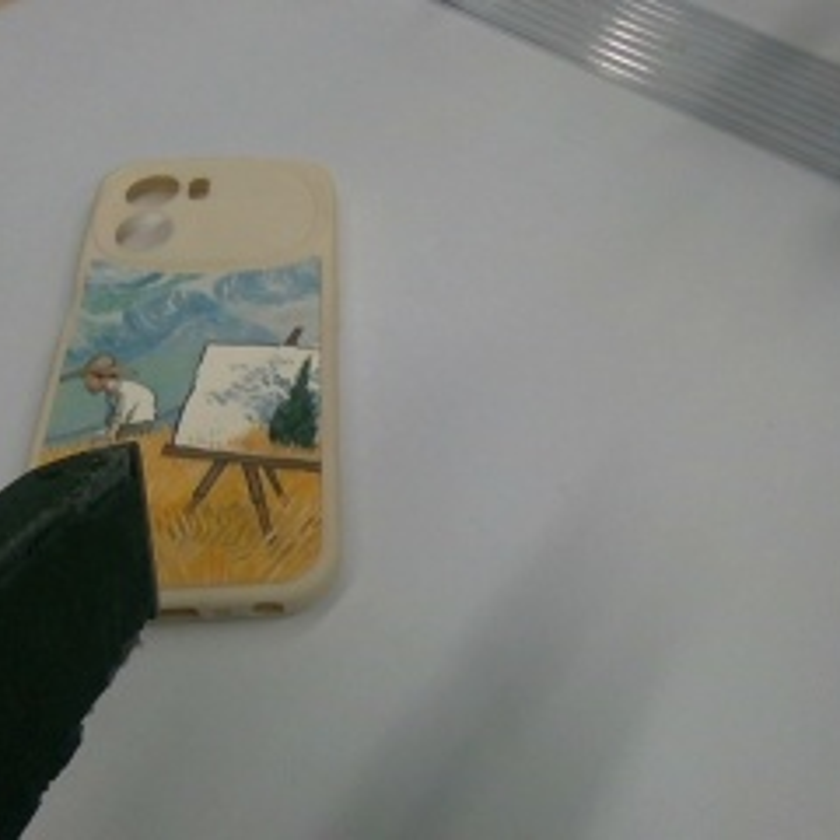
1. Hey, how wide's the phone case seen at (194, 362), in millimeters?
81 mm
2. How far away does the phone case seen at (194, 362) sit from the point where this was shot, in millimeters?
226 mm
